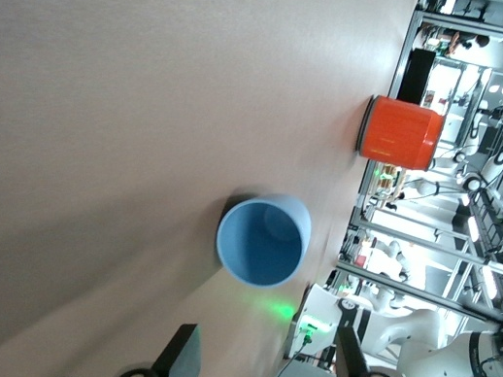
Looking through the camera, the light-blue cup near 263,234 is about 0.39 m away.
Seen from the wrist camera, the light-blue cup near 263,234 sits off the gripper axis vertically, at 0.02 m up.
The horizontal offset in the image from the tool tip to the light-blue cup near 263,234 is 0.02 m to the left.
